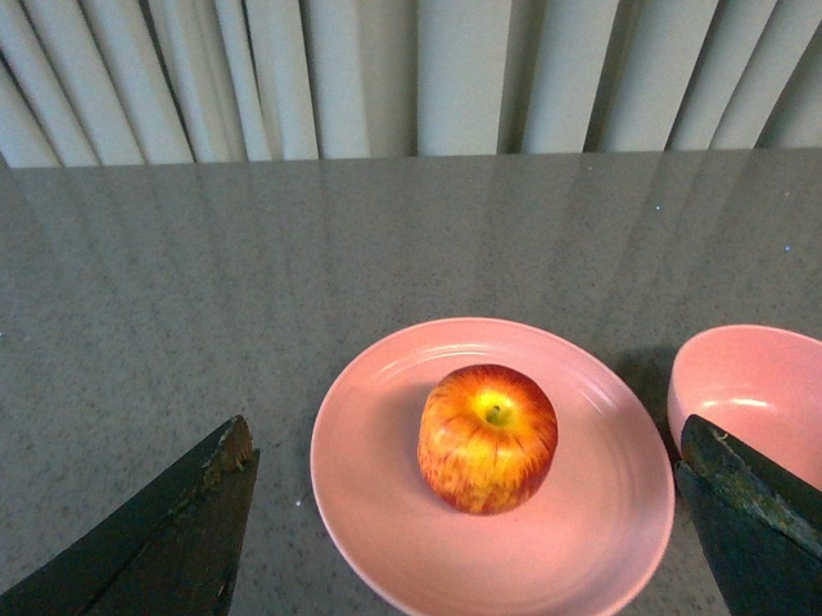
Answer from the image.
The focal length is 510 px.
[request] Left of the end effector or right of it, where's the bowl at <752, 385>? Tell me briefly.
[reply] Hmm, right.
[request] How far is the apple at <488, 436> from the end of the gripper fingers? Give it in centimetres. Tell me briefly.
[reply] I estimate 13.9 centimetres.
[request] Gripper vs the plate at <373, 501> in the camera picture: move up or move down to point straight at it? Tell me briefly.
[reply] Go down.
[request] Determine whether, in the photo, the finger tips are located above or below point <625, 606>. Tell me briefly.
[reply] The finger tips appear above point <625, 606> in the photo.
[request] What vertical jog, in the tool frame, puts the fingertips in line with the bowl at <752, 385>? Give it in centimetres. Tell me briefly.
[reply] It's 13.4 centimetres down in the gripper's frame.
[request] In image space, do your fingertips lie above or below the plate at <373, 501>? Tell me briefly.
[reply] The fingertips appear above the plate at <373, 501> in the photo.
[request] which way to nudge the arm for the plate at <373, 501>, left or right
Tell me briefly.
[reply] My answer: left.
